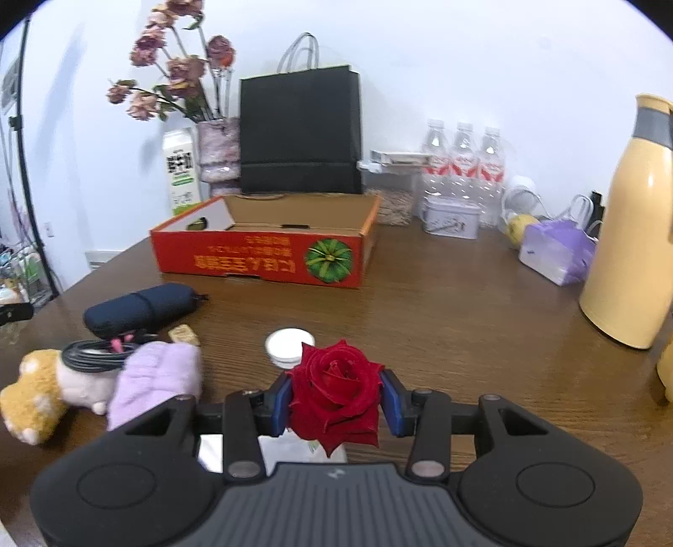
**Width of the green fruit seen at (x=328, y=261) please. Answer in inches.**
around 2.2in

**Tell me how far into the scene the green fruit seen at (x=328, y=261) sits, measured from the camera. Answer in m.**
around 0.371m

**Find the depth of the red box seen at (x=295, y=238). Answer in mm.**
around 362mm

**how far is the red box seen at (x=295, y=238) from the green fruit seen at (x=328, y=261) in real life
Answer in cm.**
around 4.8cm

